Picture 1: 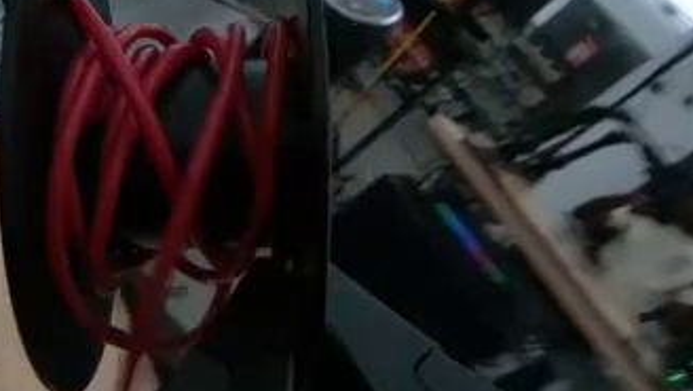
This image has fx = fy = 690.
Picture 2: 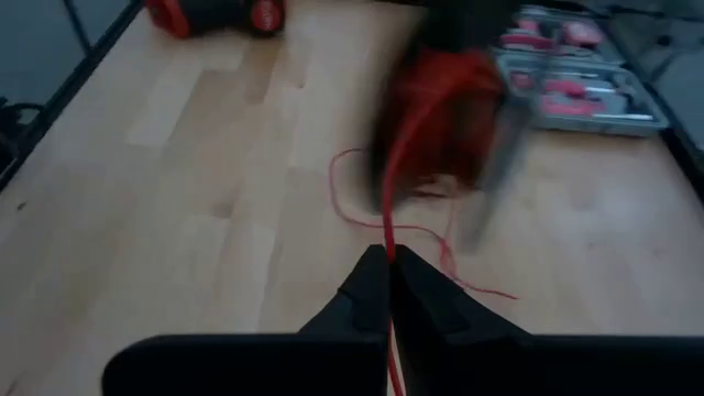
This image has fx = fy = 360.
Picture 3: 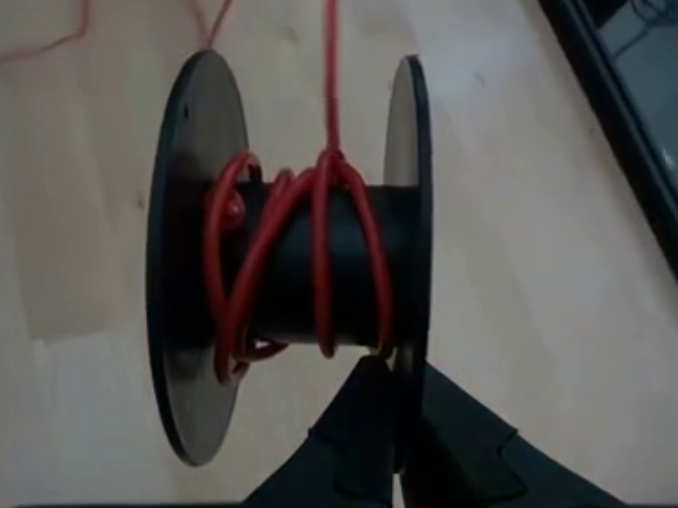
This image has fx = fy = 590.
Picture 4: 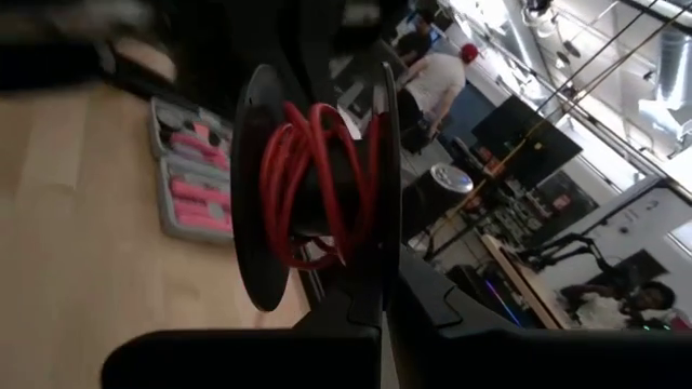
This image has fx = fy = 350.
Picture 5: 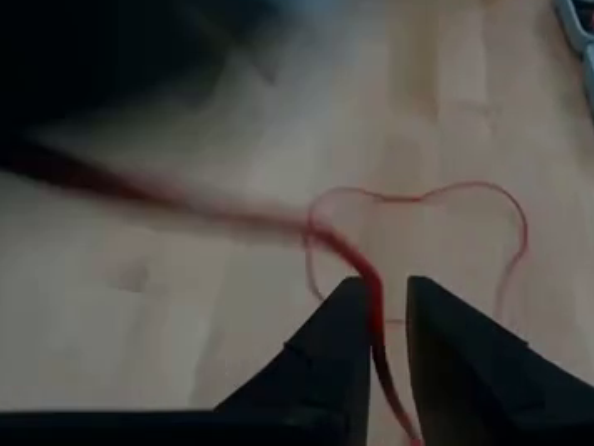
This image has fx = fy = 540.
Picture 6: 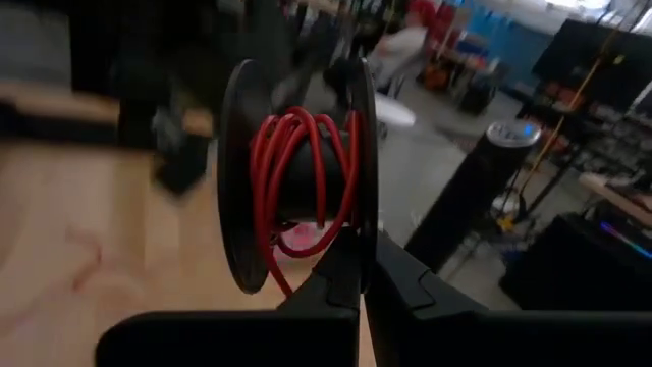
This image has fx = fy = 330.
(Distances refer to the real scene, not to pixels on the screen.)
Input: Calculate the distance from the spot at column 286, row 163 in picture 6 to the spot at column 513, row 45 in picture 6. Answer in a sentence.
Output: It's about 19 ft.
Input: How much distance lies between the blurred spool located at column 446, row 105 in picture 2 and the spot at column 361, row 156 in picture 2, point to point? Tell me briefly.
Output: Roughly 1 ft in a straight line.
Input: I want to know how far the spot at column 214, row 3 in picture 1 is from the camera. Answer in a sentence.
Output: It's 12 ft away.
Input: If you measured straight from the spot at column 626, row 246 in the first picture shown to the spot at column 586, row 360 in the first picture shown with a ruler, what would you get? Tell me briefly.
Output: Approximately 3 ft.
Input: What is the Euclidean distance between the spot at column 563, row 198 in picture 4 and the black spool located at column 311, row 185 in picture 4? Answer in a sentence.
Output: It's about 17 ft.
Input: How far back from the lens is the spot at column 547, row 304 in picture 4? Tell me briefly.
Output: 7 ft, roughly.
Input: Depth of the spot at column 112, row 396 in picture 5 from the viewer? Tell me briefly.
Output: Depth: 1 ft.
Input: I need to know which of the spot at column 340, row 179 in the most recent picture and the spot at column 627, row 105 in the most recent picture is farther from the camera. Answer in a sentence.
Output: The more distant is the spot at column 627, row 105 in the most recent picture.
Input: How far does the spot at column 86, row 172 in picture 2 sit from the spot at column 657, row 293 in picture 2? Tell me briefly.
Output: Somewhere around 2 ft.
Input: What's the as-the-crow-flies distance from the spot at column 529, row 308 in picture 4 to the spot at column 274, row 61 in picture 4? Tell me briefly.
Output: Estimated: 8 ft.
